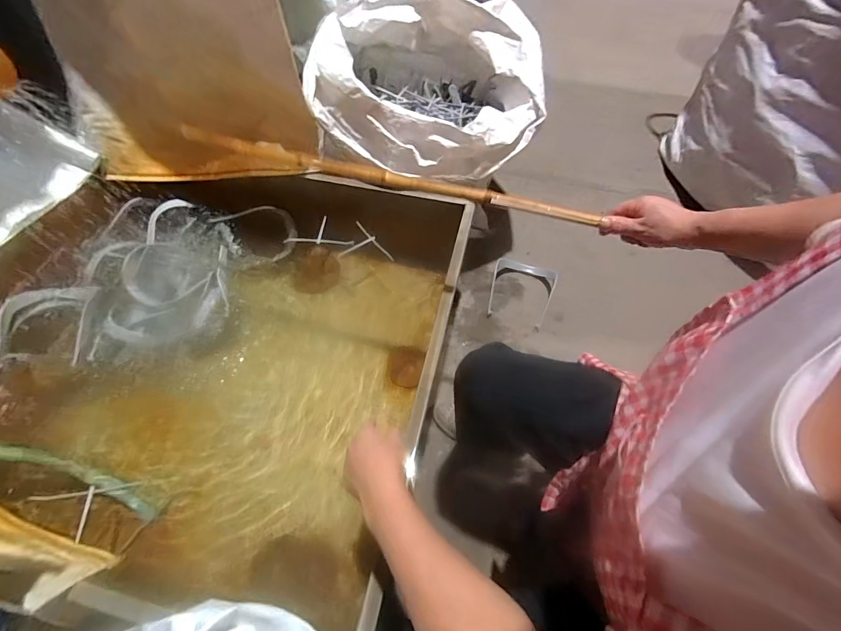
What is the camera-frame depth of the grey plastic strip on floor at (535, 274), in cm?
108.1
